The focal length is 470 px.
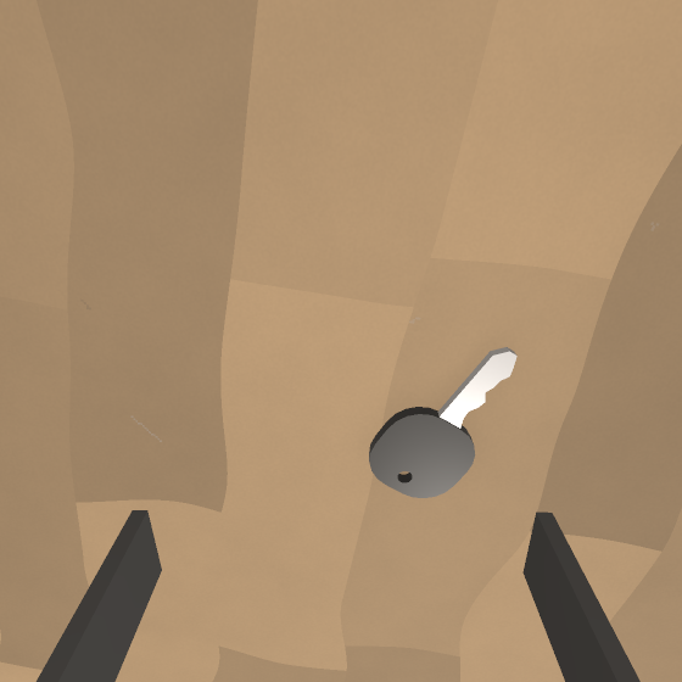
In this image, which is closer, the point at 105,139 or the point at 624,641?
the point at 105,139

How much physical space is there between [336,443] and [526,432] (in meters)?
0.050

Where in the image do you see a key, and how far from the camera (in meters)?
(435, 435), 0.120 meters

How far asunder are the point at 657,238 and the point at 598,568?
0.330 ft

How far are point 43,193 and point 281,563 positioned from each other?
0.392ft

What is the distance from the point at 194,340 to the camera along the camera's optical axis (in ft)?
0.376

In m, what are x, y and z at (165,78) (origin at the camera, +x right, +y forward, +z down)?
(-0.034, 0.091, -0.051)

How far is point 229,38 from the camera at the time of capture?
88 millimetres

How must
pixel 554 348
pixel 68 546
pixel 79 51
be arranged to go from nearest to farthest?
pixel 79 51, pixel 554 348, pixel 68 546

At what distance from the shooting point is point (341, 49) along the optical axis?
0.088m

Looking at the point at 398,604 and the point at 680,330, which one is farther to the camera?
the point at 398,604

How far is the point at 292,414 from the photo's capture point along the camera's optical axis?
12.3 centimetres

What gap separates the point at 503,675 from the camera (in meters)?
0.166

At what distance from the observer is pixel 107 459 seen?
0.131 metres

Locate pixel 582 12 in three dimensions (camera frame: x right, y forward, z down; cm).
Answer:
(4.3, 8.4, -5.9)

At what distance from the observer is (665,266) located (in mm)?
103

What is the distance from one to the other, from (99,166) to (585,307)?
0.363ft

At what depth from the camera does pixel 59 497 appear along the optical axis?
0.451ft
